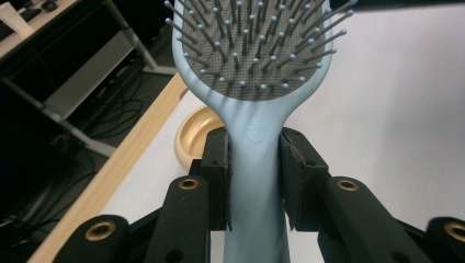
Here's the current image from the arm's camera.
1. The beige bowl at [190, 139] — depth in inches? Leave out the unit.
12
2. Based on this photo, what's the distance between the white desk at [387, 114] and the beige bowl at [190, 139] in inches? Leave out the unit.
11
